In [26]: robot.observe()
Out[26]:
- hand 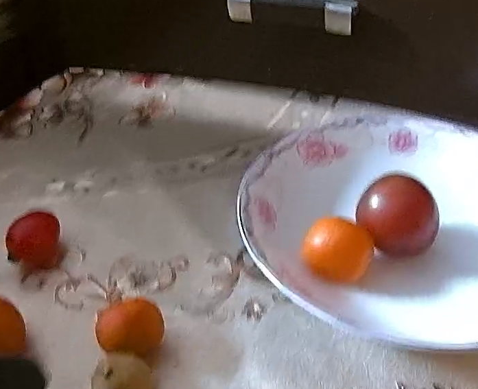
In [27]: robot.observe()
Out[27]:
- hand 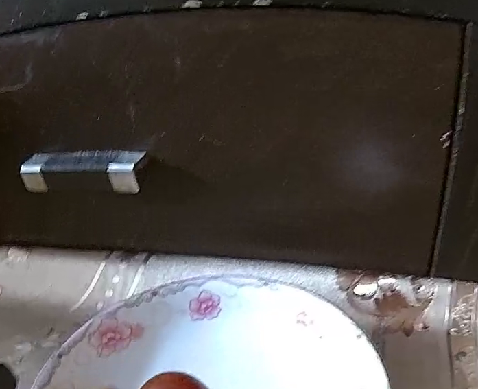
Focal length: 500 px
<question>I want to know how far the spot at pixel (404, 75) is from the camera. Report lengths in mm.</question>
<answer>258mm</answer>
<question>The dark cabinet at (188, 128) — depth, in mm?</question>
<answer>308mm</answer>
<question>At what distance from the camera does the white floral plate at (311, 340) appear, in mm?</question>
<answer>265mm</answer>
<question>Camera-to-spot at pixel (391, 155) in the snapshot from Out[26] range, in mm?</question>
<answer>320mm</answer>
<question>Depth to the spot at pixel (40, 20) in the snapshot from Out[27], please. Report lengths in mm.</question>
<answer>294mm</answer>
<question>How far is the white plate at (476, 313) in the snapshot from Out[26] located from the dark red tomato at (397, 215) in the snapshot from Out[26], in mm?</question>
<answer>61mm</answer>
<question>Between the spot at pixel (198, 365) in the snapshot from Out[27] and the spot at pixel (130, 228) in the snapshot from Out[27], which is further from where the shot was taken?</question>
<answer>the spot at pixel (130, 228) in the snapshot from Out[27]</answer>
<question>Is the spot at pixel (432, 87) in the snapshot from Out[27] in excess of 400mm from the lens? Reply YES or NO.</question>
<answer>NO</answer>
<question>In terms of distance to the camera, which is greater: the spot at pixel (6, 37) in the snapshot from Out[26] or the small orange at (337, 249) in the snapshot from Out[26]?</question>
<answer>the spot at pixel (6, 37) in the snapshot from Out[26]</answer>
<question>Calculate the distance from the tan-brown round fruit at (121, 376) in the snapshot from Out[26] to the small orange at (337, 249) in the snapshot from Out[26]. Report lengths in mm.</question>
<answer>113mm</answer>
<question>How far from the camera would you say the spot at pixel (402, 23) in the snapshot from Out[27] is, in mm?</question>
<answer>245mm</answer>
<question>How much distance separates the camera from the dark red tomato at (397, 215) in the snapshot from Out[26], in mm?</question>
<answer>238mm</answer>
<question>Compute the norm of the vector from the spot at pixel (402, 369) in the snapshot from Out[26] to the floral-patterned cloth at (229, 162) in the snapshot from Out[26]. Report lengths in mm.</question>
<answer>190mm</answer>
